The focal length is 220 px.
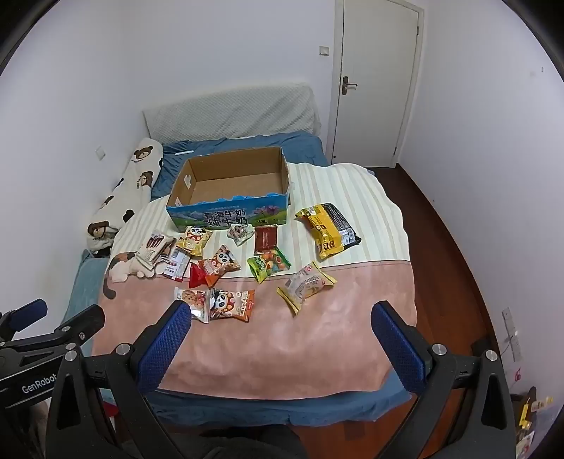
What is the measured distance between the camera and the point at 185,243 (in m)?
0.563

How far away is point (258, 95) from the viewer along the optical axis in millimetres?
1345

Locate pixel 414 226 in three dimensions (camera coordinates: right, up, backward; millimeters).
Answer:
(1097, 111, -1544)

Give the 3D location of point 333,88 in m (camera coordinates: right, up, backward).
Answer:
(0.423, 1.212, -1.386)

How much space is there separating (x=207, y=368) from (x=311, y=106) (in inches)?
67.68

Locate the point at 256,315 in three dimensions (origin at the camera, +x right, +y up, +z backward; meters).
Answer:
(-0.056, -0.173, -0.472)

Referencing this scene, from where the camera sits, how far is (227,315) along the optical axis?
1.536 feet

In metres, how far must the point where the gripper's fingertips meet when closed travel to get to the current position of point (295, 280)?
0.359

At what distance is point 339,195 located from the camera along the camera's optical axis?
0.648 m

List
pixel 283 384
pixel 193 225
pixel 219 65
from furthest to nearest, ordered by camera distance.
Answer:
pixel 219 65
pixel 193 225
pixel 283 384

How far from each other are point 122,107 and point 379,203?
168.0cm

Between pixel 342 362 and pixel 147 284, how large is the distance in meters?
0.519

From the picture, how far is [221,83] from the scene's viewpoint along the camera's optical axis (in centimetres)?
126.5

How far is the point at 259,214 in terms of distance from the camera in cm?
57.5

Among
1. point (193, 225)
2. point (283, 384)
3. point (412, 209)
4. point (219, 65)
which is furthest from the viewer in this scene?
point (412, 209)

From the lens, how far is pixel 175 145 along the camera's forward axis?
1.449 meters

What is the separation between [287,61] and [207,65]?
59.6 centimetres

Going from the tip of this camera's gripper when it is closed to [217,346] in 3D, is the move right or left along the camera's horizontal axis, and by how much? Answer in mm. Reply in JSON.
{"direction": "left", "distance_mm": 144}

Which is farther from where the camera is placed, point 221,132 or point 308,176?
point 221,132

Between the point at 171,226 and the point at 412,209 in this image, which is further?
the point at 412,209

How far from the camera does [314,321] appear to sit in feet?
1.477

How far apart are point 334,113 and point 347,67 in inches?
17.09

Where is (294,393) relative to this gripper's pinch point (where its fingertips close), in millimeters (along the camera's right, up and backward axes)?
(26, -278, -235)

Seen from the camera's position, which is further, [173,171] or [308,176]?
[173,171]

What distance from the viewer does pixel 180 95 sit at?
1.268 meters

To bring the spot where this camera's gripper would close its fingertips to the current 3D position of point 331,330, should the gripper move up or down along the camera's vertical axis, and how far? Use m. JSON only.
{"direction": "down", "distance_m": 0.161}

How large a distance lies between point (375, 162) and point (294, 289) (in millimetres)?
2006
